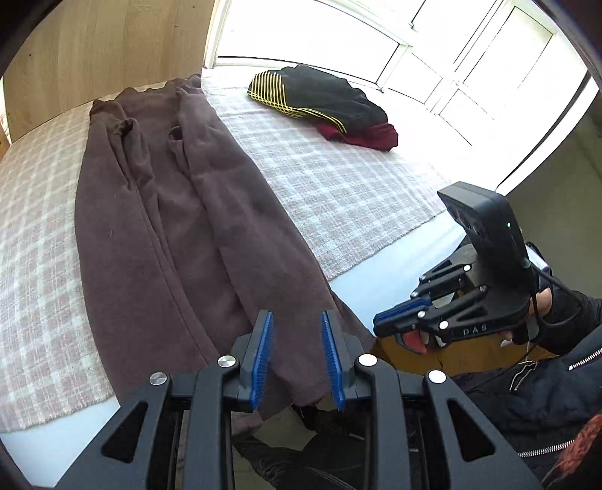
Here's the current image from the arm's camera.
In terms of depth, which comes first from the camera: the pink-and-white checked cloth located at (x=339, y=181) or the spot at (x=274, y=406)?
spot at (x=274, y=406)
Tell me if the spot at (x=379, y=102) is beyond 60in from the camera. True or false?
false
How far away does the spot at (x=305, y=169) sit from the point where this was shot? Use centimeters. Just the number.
32.5
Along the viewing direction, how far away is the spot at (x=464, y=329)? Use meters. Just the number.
0.132
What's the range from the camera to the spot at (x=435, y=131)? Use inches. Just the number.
35.0
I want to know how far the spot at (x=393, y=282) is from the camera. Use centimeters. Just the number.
27.4
